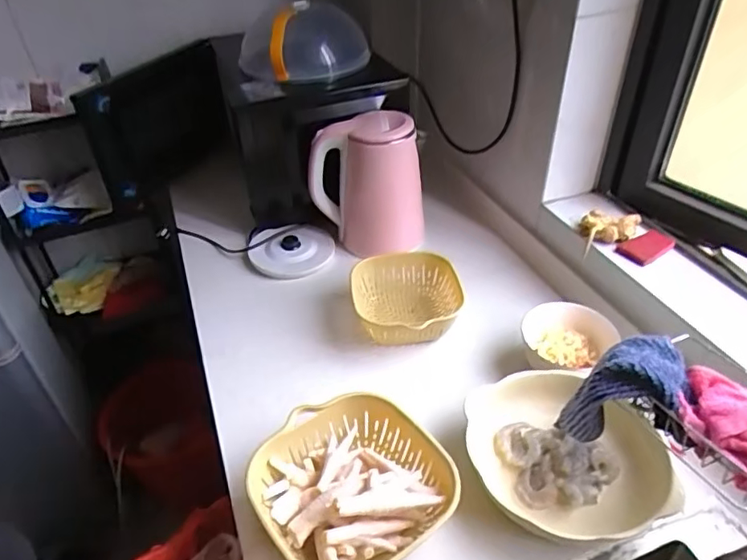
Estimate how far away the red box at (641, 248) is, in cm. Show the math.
Opposite edges: (625, 257), (671, 237)
Actual span ≈ 7.5 cm
Apparent span = √((671 - 625)² + (257 - 237)²) = 50 px
Focal length ≈ 550 px
Depth = focal length · actual span / apparent span = 550 · 7.5 / 50 = 82.5 cm
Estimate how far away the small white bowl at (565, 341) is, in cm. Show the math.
Opposite edges: (522, 337), (621, 337)
Actual span ≈ 13.9 cm
Apparent span = 621 - 522 = 99 px
Depth = focal length · actual span / apparent span = 550 · 13.9 / 99 = 77.2 cm
